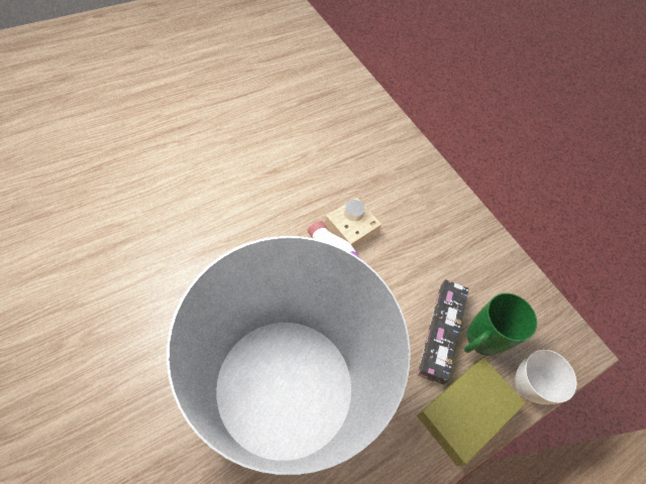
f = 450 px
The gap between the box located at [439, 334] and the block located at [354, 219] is 0.136 m.
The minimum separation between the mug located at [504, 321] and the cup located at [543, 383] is 0.021 m.
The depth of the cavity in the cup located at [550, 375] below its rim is 0.054 m.
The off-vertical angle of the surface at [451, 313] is 90 degrees.
